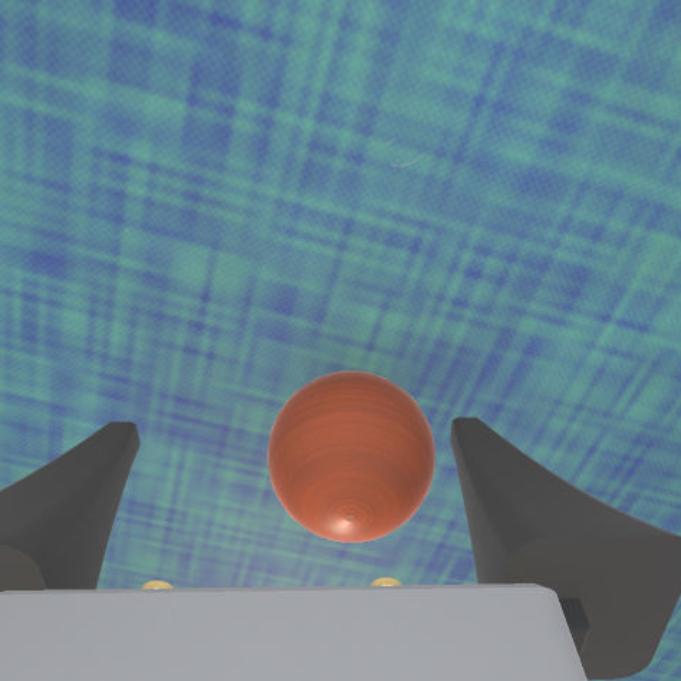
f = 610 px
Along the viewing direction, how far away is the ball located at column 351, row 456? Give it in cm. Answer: 13.7 cm
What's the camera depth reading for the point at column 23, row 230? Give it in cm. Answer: 15.1 cm
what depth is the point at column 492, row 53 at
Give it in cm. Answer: 12.8 cm
